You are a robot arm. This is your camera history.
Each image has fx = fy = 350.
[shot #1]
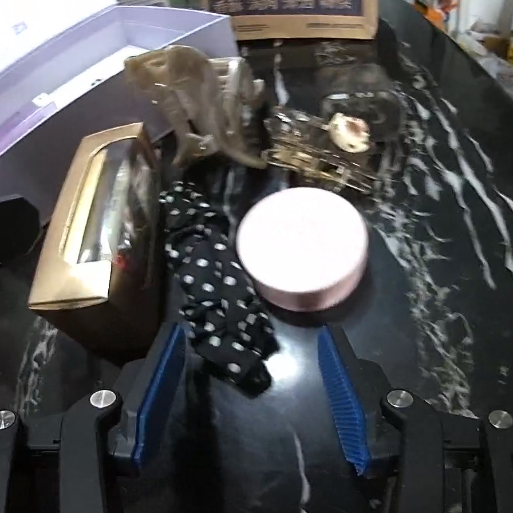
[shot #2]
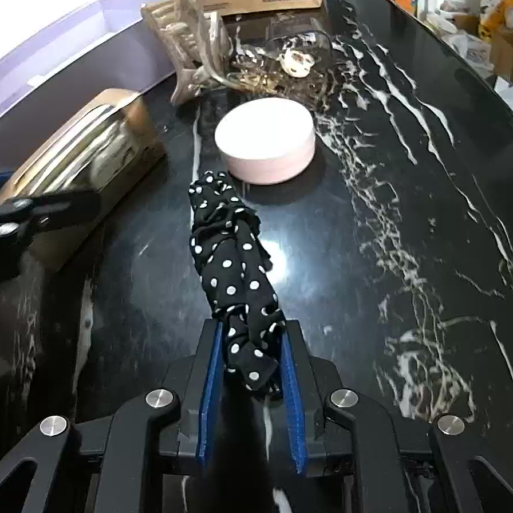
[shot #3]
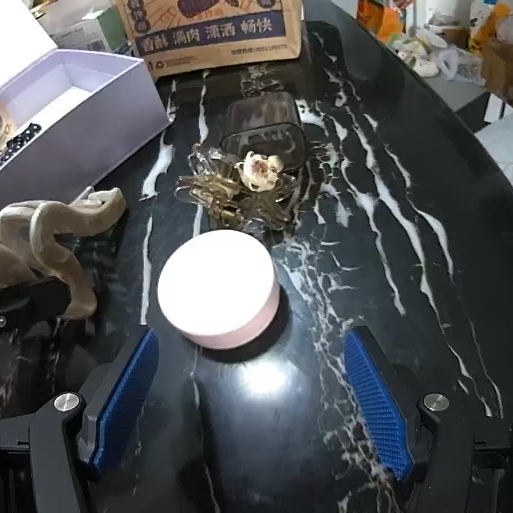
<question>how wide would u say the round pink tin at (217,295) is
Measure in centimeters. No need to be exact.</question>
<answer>5</answer>
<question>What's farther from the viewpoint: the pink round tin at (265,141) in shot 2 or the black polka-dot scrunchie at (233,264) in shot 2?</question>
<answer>pink round tin</answer>
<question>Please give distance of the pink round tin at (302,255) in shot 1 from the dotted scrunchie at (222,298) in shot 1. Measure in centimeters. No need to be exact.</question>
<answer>3</answer>
